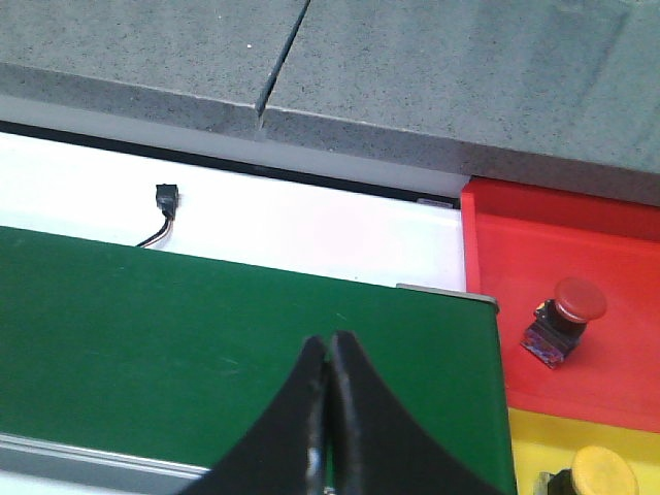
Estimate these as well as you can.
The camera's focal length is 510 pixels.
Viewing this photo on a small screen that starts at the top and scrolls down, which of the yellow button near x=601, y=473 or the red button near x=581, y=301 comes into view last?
The yellow button
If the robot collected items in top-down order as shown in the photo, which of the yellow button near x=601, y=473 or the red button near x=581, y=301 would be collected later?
The yellow button
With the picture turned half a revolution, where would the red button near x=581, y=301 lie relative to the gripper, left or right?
Left
